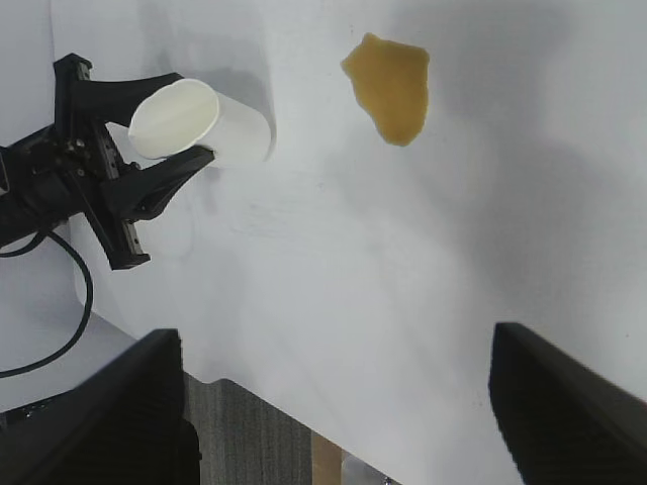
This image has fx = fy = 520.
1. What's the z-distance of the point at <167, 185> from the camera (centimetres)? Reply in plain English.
The point at <167, 185> sits 34.8 centimetres from the camera.
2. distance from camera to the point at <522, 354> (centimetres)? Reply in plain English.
The point at <522, 354> has a depth from the camera of 10.4 centimetres.
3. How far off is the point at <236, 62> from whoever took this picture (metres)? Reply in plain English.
The point at <236, 62> is at a depth of 0.449 metres.
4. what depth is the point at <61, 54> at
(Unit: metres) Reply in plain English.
The point at <61, 54> has a depth from the camera of 0.688 metres.
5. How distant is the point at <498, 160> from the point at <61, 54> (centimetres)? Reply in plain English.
The point at <61, 54> and the point at <498, 160> are 62.3 centimetres apart.
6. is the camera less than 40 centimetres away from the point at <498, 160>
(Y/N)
Y
